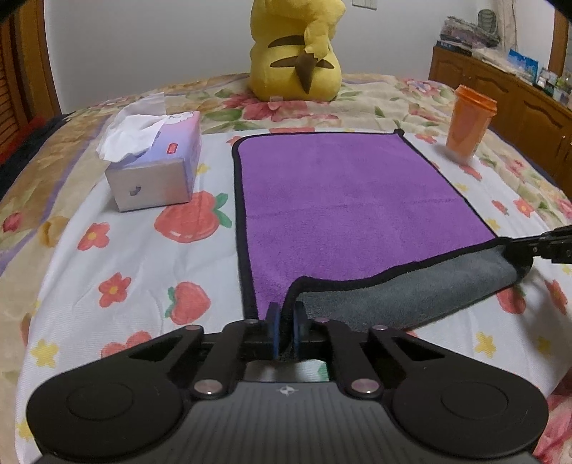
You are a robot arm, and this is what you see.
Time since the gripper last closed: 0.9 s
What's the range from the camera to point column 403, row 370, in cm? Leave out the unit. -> 6.5
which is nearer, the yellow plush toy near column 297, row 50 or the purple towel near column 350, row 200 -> purple towel
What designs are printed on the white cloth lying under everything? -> Strawberries and small flowers
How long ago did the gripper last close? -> The gripper last closed 0.9 s ago.
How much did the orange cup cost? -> I can't tell the cup's price from a photo.
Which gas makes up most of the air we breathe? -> Nitrogen
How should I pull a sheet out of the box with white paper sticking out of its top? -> Gently, while steadying the box
